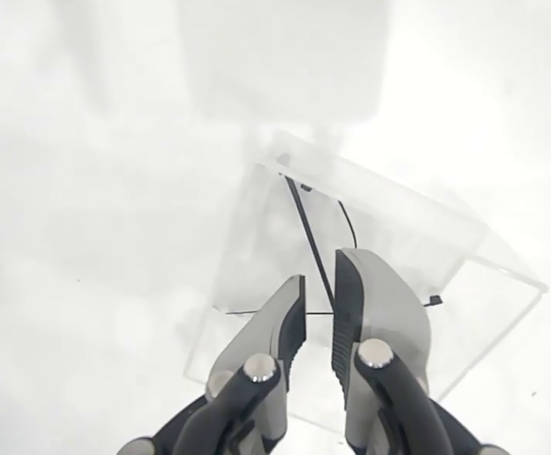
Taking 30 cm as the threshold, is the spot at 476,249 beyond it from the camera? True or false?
False.
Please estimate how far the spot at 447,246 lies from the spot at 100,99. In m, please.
0.14 m
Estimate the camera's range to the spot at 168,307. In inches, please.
Estimated at 7 in.
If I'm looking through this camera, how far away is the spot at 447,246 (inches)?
Close to 5 in.
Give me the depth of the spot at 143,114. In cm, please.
It's 14 cm away.
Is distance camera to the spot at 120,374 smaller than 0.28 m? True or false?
True.
